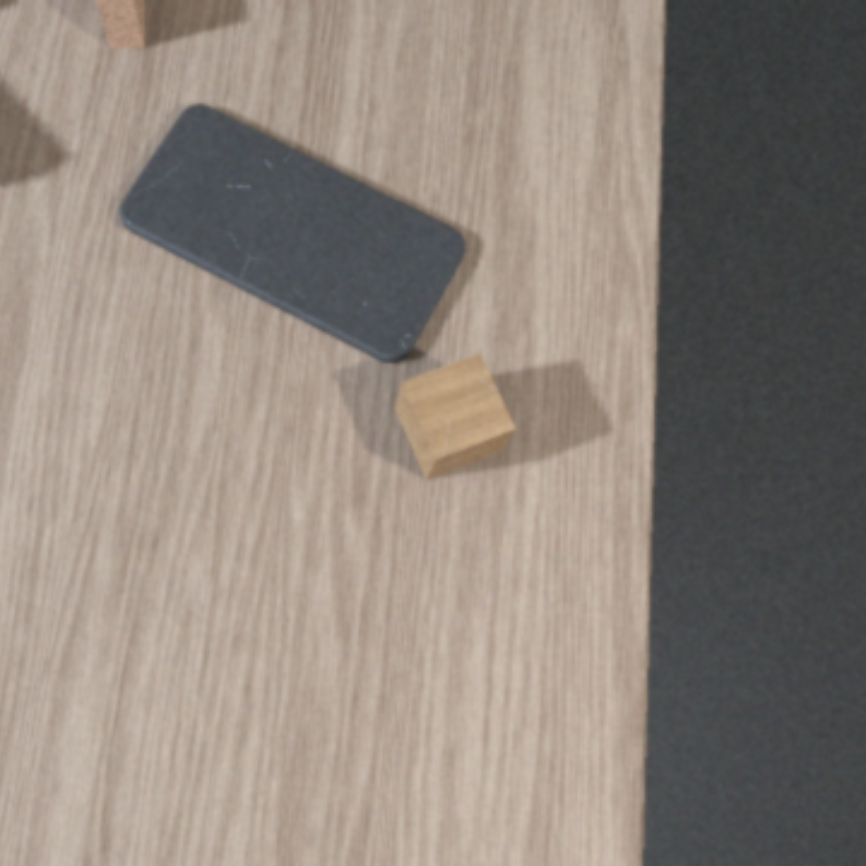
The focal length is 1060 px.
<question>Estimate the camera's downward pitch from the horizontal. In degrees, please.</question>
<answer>73°</answer>
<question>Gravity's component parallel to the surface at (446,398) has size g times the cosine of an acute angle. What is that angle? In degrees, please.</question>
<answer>90°</answer>
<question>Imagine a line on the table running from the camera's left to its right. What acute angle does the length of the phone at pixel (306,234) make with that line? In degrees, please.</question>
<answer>27°</answer>
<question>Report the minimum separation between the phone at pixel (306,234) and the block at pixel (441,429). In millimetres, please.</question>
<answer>18 mm</answer>
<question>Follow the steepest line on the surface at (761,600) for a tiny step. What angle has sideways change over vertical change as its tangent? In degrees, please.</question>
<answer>90°</answer>
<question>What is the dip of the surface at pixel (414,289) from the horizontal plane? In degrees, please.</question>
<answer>0°</answer>
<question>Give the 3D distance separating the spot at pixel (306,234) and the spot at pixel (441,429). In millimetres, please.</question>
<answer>117 mm</answer>
